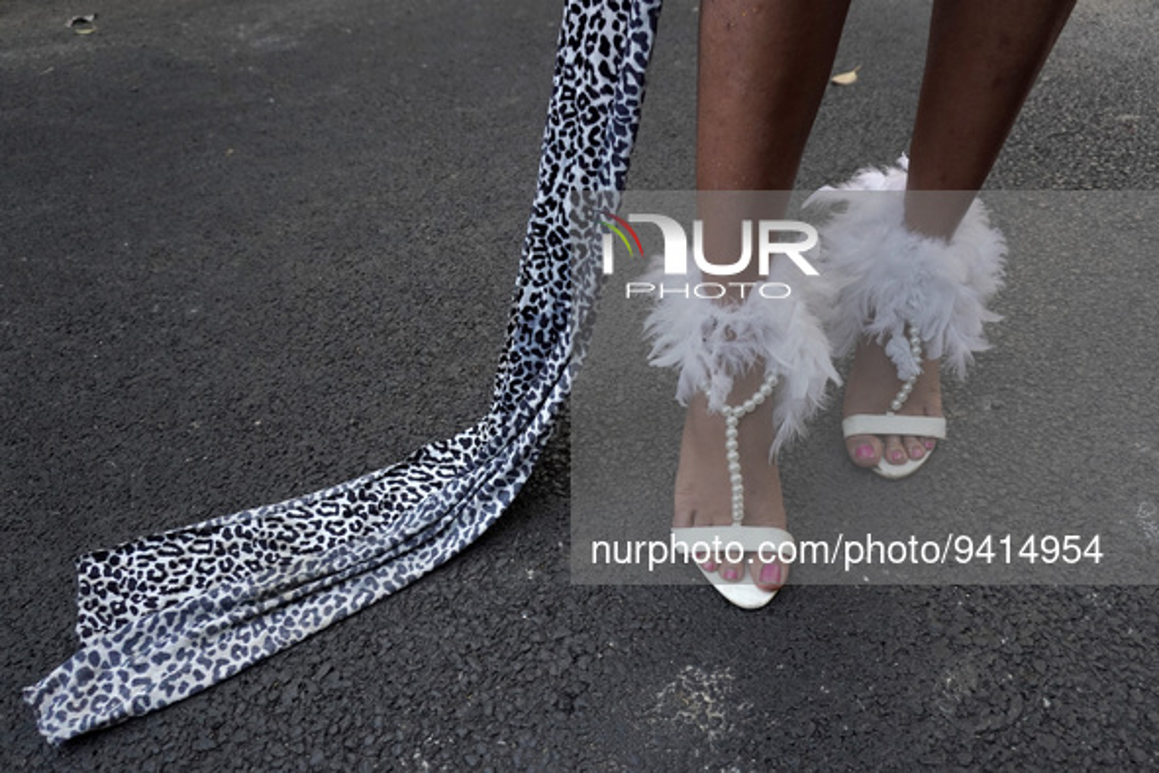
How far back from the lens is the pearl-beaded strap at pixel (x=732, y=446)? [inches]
44.3 inches.
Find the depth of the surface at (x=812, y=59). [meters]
1.018 meters.
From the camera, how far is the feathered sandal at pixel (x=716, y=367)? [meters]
1.106 meters.
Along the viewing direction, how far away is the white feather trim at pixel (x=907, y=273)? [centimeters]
116.3 centimeters.
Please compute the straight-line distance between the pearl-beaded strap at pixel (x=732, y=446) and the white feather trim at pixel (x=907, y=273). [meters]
0.187 meters.
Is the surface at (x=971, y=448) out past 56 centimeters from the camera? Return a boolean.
True
